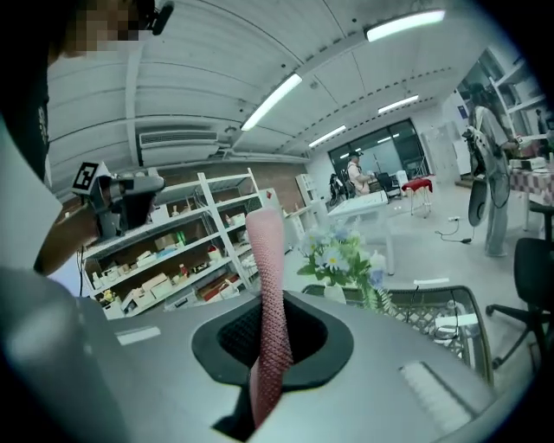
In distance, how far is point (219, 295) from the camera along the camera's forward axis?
5.658 ft

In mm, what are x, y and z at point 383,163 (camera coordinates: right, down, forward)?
(3714, -2135, 3587)

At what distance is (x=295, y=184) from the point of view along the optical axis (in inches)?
188.73

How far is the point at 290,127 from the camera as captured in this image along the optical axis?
291.2 cm

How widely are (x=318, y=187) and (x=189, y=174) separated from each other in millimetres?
4789

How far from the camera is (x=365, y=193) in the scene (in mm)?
2159

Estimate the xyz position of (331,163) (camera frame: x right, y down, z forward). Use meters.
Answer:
(2.179, -2.444, 4.738)

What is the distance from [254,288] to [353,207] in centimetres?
186.6

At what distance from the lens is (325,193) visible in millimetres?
5318

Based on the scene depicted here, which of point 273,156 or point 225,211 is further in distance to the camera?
point 273,156

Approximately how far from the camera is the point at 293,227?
334.5 cm

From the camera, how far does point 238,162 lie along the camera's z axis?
3.18 m

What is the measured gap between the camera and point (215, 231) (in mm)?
2446

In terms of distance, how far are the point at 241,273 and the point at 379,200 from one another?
7.045 ft

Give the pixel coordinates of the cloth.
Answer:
[270,285]

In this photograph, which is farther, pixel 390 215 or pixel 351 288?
pixel 390 215

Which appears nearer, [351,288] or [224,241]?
[351,288]

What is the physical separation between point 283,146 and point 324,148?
6.346 feet
